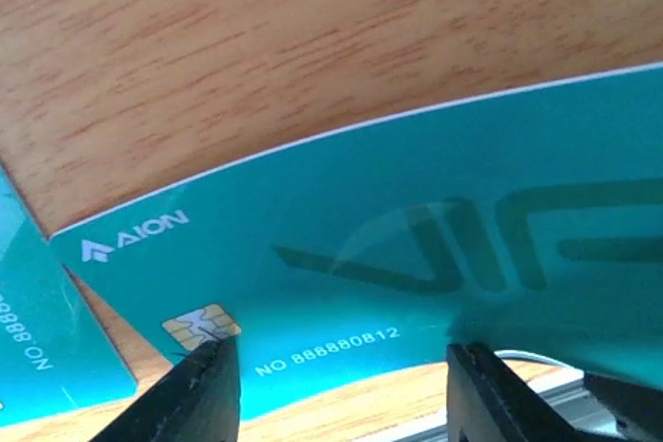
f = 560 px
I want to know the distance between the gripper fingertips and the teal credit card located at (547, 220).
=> That's about 4.2 centimeters.
